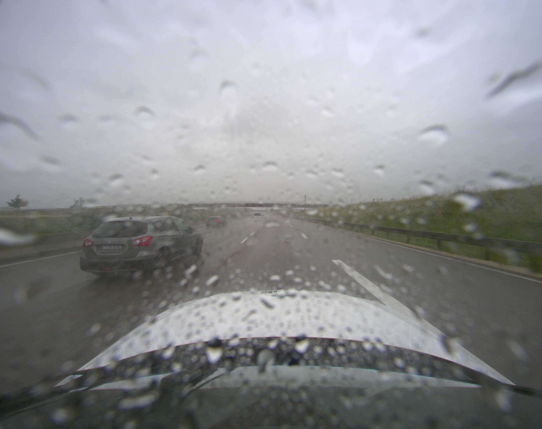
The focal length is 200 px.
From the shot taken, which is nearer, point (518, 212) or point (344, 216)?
point (518, 212)

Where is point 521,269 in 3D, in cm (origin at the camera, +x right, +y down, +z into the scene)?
(651, 145, 535)

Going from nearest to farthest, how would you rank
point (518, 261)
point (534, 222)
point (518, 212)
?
1. point (518, 261)
2. point (534, 222)
3. point (518, 212)

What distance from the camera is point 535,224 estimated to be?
8.83m

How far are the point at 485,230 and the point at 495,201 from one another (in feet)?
9.12

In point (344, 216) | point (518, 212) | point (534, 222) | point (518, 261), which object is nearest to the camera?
point (518, 261)

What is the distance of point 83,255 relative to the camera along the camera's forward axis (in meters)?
3.16

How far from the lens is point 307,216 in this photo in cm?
6783

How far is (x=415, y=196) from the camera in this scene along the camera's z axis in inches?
871

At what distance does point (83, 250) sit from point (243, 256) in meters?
4.75

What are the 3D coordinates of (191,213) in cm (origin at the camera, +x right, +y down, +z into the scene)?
(-1119, 10, 2729)

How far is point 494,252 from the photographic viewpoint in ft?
24.9

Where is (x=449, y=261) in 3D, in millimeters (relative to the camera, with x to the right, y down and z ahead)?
(5335, 1462, 6199)

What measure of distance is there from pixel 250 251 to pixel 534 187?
51.6 feet

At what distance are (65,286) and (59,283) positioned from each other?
0.31 feet

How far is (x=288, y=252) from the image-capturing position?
7.87m

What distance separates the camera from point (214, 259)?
272 inches

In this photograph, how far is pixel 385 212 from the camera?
72.6 ft

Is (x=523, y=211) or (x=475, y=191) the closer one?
(x=523, y=211)

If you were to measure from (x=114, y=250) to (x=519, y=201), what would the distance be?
17.0 meters

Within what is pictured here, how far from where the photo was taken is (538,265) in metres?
5.99

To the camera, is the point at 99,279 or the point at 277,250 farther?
the point at 277,250

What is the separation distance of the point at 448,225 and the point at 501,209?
2529mm
